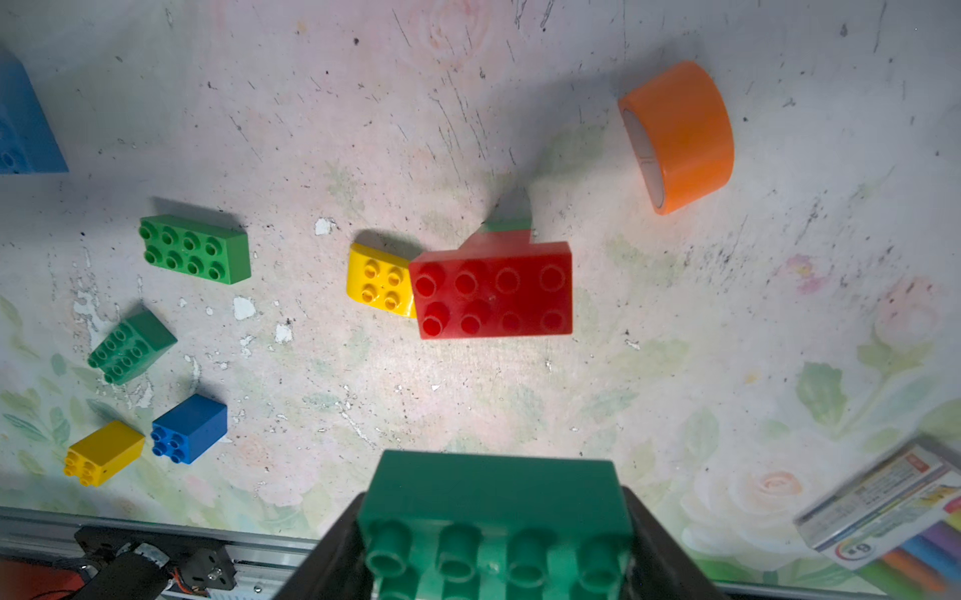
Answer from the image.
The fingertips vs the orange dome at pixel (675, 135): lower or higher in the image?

Lower.

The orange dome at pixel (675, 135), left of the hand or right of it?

Right.

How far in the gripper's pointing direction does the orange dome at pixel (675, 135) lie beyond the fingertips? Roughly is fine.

11 centimetres.

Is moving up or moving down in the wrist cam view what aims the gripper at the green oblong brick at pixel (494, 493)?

Up.

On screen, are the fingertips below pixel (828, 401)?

Yes.

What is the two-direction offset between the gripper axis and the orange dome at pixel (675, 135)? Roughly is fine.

9 centimetres right, 9 centimetres up.

